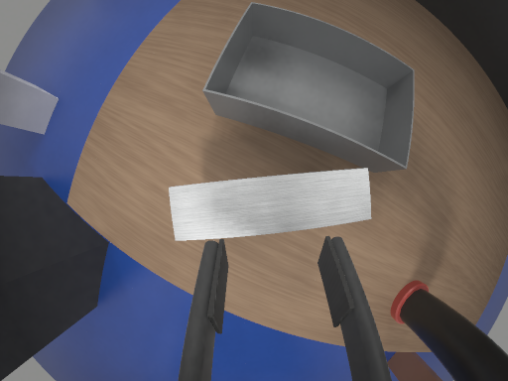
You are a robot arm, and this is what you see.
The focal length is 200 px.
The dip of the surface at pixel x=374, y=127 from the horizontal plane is 0 degrees.
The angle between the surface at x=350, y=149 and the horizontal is 90 degrees.
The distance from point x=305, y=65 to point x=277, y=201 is 9.2 inches.
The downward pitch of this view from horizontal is 89 degrees.
